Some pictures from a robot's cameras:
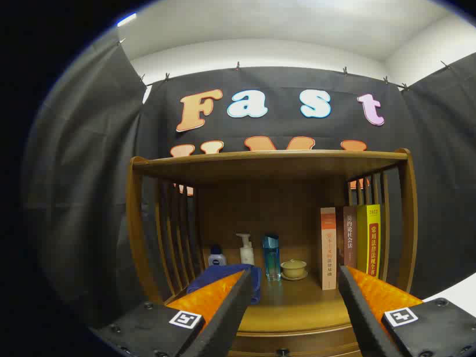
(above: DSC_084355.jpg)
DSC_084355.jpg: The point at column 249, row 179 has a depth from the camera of 21.7 inches.
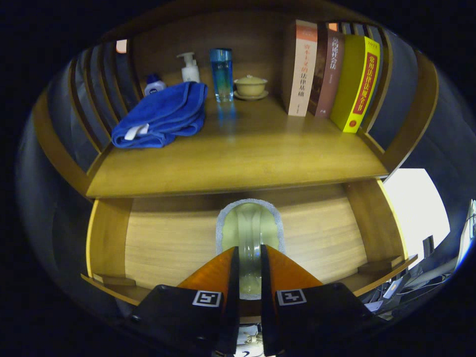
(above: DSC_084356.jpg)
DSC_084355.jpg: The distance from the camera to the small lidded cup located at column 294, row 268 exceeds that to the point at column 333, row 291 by 4.6 inches.
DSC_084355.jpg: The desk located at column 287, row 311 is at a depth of 12.8 inches.
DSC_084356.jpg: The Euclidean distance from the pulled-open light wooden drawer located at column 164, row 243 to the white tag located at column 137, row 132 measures 9.3 inches.
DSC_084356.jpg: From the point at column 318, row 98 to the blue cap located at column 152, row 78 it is 16.1 inches.
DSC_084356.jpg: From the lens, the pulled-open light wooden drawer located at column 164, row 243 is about 10.4 inches away.
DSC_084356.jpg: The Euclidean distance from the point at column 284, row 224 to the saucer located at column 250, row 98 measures 13.1 inches.
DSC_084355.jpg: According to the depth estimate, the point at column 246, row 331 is 10.2 inches from the camera.
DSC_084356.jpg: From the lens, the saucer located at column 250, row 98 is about 13.7 inches away.
